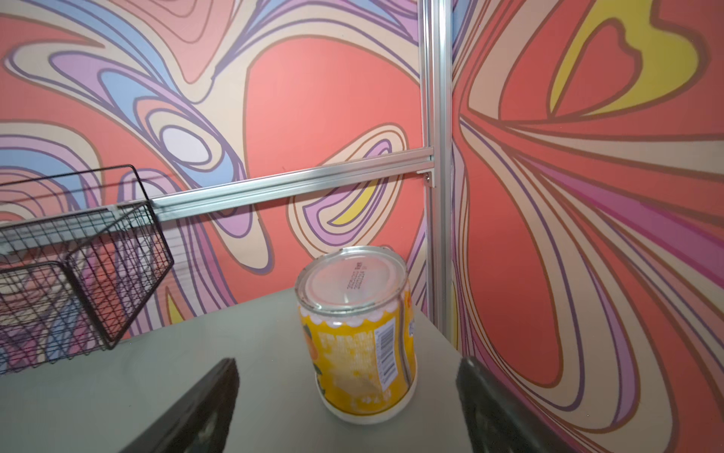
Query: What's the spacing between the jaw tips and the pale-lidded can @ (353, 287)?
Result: 4.6 cm
